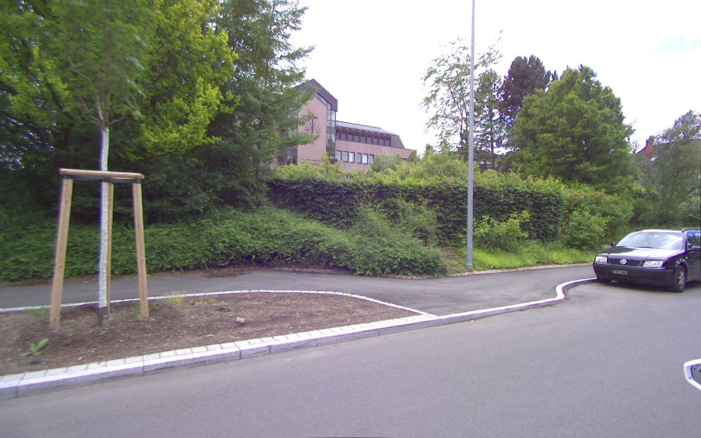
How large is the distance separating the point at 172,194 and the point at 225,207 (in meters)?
1.55

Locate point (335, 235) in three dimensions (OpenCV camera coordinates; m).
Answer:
(-0.47, 0.36, 9.57)

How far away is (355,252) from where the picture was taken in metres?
9.00

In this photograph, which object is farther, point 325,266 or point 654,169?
point 654,169

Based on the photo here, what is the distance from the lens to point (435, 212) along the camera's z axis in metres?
11.5

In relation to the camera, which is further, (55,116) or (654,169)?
(654,169)

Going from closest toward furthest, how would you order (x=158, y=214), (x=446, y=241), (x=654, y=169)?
(x=158, y=214) → (x=446, y=241) → (x=654, y=169)

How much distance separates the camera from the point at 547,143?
2431cm

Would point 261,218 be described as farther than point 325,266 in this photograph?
Yes

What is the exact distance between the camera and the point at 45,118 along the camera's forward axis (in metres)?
6.97

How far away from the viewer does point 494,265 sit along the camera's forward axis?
10209mm

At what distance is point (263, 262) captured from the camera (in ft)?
31.0

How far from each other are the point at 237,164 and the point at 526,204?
9847 mm

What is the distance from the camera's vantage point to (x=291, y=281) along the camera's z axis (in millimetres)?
7197

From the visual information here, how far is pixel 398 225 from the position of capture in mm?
10213

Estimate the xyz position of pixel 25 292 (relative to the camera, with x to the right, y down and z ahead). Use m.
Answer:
(-5.20, 1.09, 5.71)

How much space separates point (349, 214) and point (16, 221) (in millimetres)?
8070

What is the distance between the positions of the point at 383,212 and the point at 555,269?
17.6ft

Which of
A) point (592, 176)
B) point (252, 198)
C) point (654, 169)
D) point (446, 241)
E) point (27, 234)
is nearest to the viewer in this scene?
point (27, 234)

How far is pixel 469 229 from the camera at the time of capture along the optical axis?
431 inches

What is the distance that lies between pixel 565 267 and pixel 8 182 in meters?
14.8

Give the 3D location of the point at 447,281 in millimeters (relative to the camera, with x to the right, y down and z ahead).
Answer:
(2098, 1288, 8018)

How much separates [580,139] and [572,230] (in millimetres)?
13935
